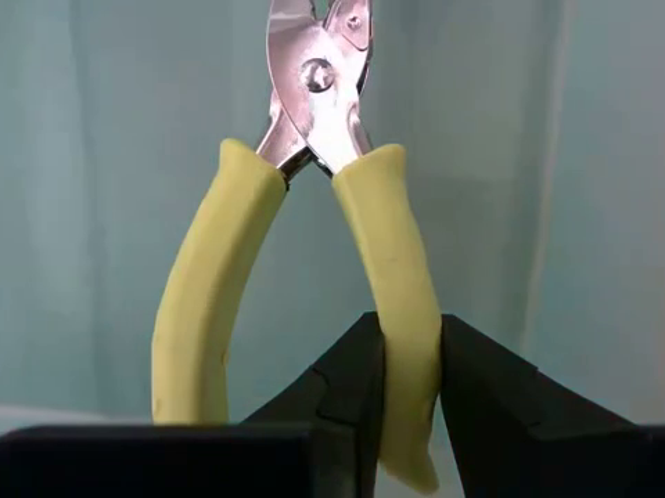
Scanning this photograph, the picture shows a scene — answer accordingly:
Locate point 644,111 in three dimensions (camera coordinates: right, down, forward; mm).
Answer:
(92, -41, 124)

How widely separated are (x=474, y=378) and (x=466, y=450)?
0.052ft

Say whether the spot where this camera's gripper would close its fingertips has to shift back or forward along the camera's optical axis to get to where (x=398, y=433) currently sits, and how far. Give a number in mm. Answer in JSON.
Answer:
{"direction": "back", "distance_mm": 19}

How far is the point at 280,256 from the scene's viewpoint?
14.6 centimetres

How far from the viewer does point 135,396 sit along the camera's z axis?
162 mm

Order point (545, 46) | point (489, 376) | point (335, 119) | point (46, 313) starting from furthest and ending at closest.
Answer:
point (46, 313) → point (545, 46) → point (335, 119) → point (489, 376)

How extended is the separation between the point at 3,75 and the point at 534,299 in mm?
183

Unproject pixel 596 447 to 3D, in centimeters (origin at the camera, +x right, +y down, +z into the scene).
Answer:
(2.5, 1.9, 4.1)

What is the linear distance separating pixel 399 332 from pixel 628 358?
0.315ft

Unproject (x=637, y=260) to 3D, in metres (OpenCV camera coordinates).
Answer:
(0.095, 0.004, 0.131)

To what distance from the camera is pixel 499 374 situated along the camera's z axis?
71 mm

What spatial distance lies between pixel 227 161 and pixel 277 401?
0.177 feet

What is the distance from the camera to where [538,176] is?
132 millimetres

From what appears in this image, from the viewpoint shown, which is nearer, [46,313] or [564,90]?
[564,90]

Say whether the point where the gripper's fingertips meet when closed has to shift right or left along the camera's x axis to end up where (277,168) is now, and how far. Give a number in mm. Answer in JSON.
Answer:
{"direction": "left", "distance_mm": 30}

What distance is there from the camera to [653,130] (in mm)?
125

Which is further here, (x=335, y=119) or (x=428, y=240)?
(x=428, y=240)

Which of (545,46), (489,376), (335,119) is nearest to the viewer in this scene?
(489,376)

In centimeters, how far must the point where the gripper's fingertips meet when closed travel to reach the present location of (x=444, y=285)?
3.8

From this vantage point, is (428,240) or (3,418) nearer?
(428,240)

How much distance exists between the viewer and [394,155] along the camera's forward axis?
9.5cm

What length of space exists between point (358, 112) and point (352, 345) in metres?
0.050

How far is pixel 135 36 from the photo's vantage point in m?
0.142

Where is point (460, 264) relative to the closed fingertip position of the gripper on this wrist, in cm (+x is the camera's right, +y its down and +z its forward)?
(2.2, -1.5, 3.1)

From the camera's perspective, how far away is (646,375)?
0.136m

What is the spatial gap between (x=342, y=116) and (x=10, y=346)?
14.8 centimetres

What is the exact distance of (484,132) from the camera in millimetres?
132
